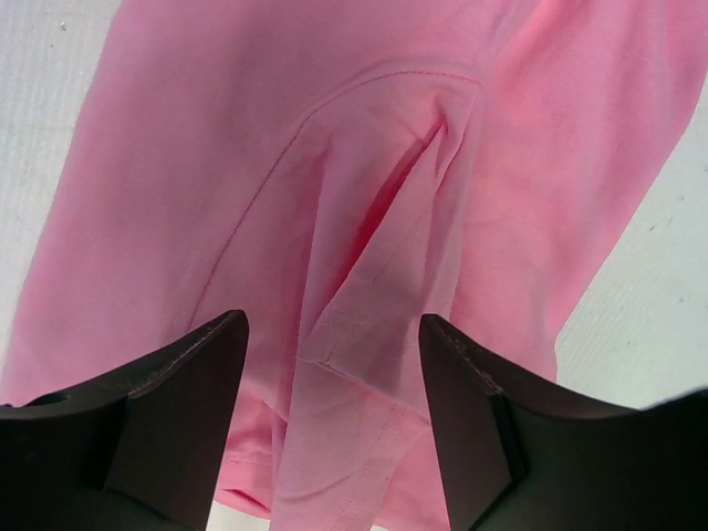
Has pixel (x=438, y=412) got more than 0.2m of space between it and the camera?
no
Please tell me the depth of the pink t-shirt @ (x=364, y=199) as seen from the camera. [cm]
It's about 14.7cm away.
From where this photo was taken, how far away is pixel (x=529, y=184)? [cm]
It's roughly 16.3cm from the lens.
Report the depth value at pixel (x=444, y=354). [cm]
11.3cm or so.
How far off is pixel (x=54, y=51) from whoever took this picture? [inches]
Roughly 5.4in from the viewpoint.
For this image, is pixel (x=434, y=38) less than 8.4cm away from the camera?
no
